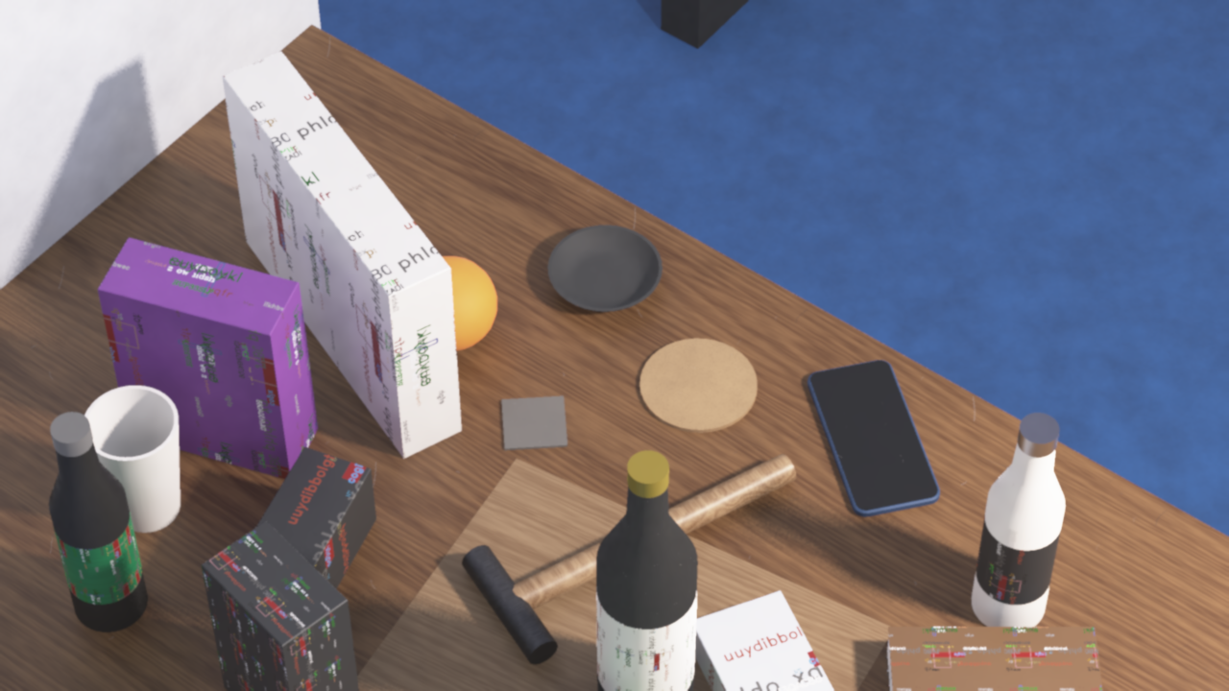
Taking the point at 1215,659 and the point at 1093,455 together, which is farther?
the point at 1093,455

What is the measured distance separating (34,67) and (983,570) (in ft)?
2.961

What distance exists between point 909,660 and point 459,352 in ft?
1.652

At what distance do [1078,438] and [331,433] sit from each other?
3.903ft

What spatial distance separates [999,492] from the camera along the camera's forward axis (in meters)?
2.272

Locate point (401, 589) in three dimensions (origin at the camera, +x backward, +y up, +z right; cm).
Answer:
(-240.4, -20.0, -17.4)

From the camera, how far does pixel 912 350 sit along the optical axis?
348.9 centimetres

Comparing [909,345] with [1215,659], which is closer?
[1215,659]

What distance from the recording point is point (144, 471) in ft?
7.756

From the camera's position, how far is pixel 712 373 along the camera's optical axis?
2.543 meters

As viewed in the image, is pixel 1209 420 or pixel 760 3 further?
pixel 760 3

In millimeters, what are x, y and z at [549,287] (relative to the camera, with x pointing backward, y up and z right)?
(-2611, 52, -58)

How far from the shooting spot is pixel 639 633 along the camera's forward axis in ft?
7.228

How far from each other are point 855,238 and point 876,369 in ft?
3.531

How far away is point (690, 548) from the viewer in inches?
86.07

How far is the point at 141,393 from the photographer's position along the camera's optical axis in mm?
2397

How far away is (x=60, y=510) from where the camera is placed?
2268mm
